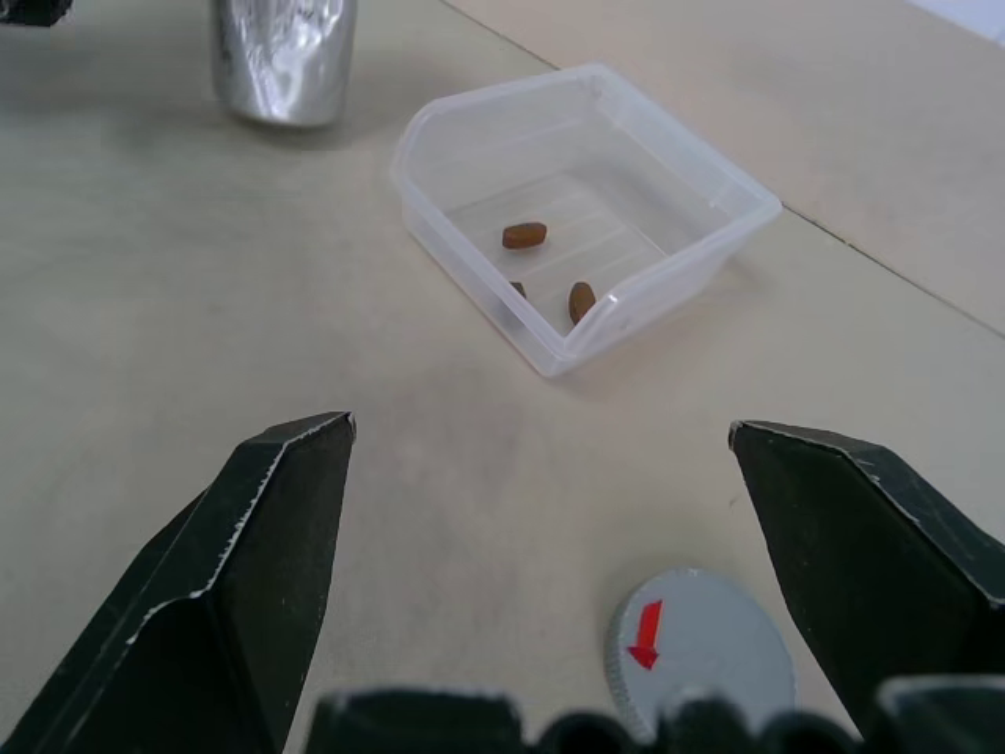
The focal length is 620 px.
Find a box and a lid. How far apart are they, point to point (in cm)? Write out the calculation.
Box: at (661, 283), depth ≈ 20.0 cm
Lid: at (698, 649), depth ≈ 16.5 cm
Difference in the image plane ≈ 10.3 cm
Depth difference = 20.0 − 16.5 = 3.5 cm
Total distance = √(difference in the image plane² + depth difference²) = √(10.3² + 3.5²) = 10.9 cm
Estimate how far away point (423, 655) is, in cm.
15.4
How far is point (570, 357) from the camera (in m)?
0.200
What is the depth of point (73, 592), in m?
0.146
